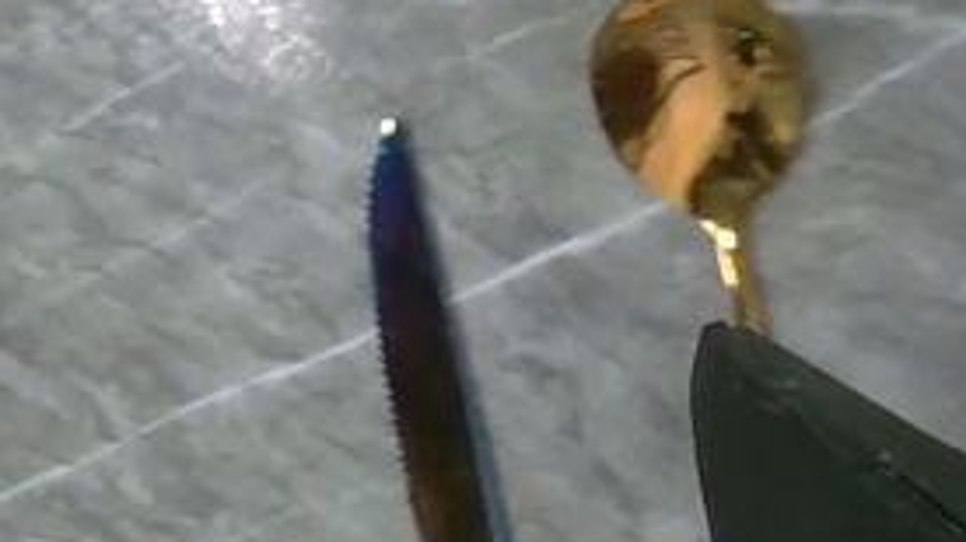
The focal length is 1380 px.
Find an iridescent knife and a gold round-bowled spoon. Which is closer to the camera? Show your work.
Iridescent knife: pixel (446, 449), depth: about 31.5 cm
Gold round-bowled spoon: pixel (694, 64), depth: about 25.5 cm
Comparison: 25.5 < 31.5
Closer to the camera: gold round-bowled spoon
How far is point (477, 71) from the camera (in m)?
0.29
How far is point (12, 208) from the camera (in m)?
0.34
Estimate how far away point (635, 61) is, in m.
0.26
